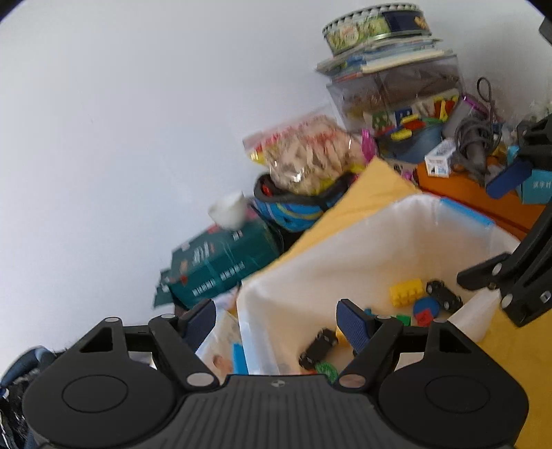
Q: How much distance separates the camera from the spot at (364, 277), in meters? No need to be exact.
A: About 0.33 m.
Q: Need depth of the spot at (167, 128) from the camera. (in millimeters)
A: 603 mm from the camera.
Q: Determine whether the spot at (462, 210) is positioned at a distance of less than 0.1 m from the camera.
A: No
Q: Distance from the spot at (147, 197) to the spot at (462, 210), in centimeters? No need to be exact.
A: They're about 74 cm apart.
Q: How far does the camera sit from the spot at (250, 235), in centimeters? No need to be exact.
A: 54 cm or so.
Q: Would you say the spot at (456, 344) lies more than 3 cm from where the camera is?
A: Yes
